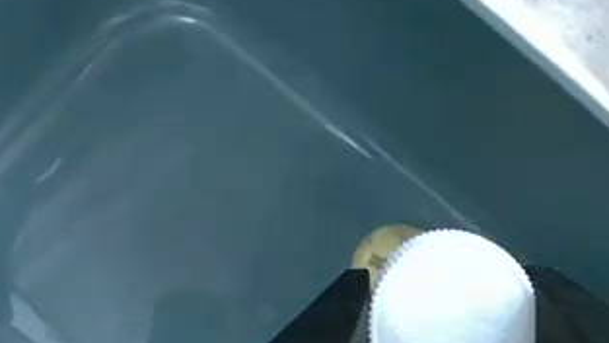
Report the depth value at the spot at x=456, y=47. 4.9 in
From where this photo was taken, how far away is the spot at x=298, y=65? 7.1 in
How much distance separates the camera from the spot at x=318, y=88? 7.1 in
